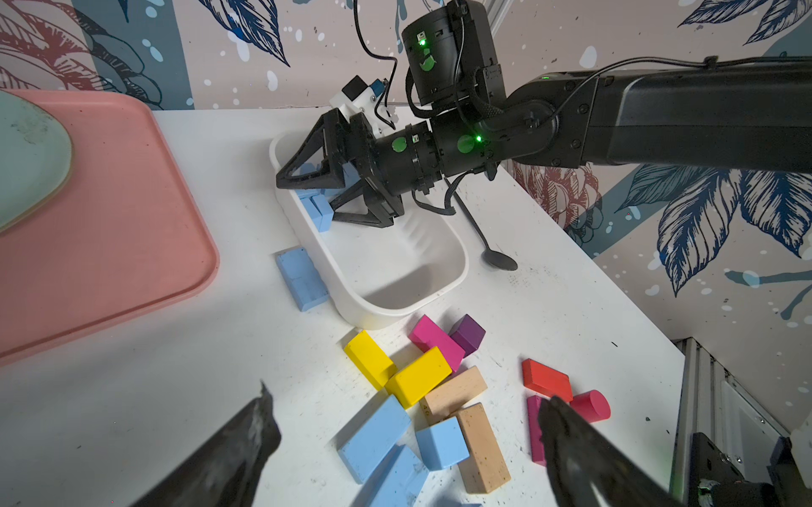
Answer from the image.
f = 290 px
Choose right or left: where is the white tray @ (387, 270) relative to the pink tray @ (114, 252) in the photo?
(A) left (B) right
(B)

Suppose the white tray @ (387, 270) doesn't move. Would the blue block @ (365, 451) have to travel farther from the camera or closer to the camera to reach it?
(A) closer (B) farther
(B)

In this photo, is the gripper on the right or the left side of the blue block @ (365, 451)?
(A) right (B) left
(A)

Compared to the blue block @ (365, 451), which way vertically is the pink tray @ (114, 252) in the image, down or up?
(A) down (B) up
(B)

For reaching the blue block @ (365, 451), does the white tray @ (387, 270) go up or down in the picture?
(A) down (B) up
(A)

